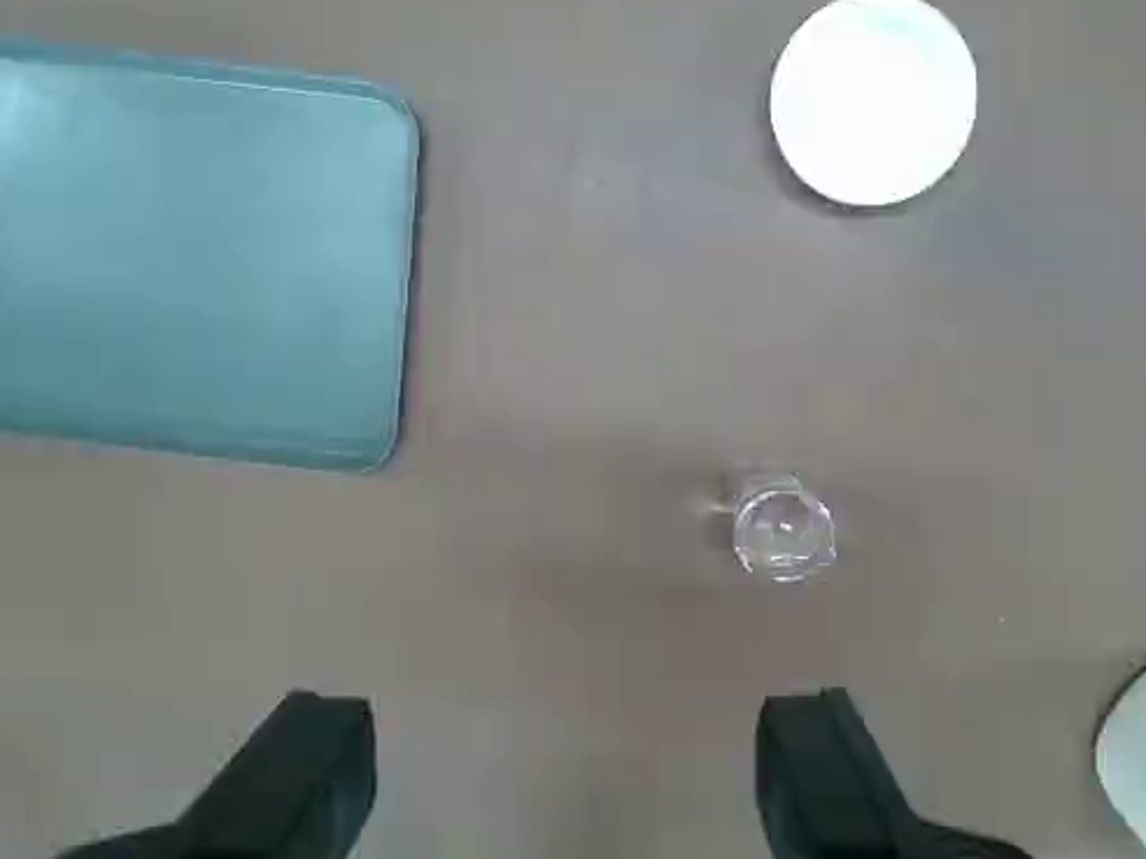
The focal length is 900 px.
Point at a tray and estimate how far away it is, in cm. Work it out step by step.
Pixel: (159, 243)
Endpoints: (115, 444), (159, 55)
Size in pixels = √((159 − 115)² + (444 − 55)²) = 391 px
Actual size ≈ 25.6 cm
Distance = focal length × actual size / size in pixels = 900 × 25.6 / 391 = 58.9 cm
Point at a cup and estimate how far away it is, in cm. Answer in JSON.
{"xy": [783, 529], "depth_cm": 61.1}
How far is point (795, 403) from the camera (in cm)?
59.6
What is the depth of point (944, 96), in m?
0.532
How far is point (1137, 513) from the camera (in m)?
0.604
